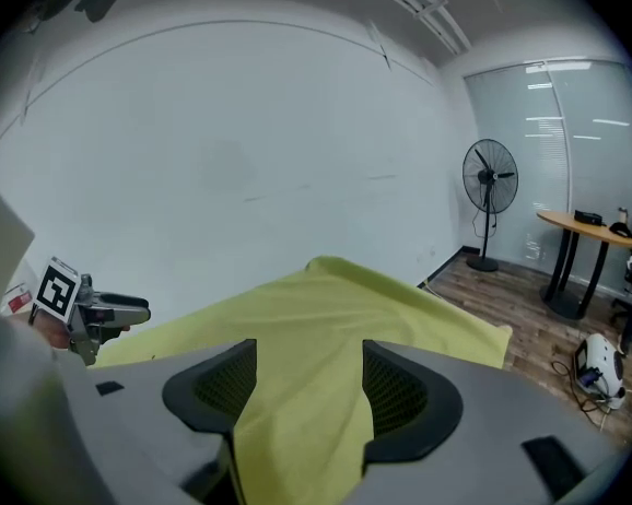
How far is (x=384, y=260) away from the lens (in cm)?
108.4

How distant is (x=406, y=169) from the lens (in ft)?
3.434

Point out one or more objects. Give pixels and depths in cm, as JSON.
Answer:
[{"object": "cloth", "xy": [324, 301], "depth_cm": 40.0}]

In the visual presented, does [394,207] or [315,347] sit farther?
[394,207]

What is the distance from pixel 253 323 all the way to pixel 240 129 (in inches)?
28.69

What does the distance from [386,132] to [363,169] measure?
37.1cm

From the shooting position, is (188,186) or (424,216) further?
(424,216)

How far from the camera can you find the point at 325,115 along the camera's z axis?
27.94 inches

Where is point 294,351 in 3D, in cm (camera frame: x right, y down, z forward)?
(-3.8, 17.9, 27.0)

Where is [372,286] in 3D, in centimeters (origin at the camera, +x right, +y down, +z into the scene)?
(14.2, 8.6, 39.8)

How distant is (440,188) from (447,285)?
96.0cm

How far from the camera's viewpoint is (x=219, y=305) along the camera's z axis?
0.464 metres

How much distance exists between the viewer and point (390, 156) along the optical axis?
0.957 meters

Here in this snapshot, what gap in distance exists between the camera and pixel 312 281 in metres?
0.508

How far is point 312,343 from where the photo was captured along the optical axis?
0.278 metres

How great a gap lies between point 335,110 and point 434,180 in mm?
1108

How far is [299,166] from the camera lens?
2.326ft

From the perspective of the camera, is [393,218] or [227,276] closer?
[227,276]
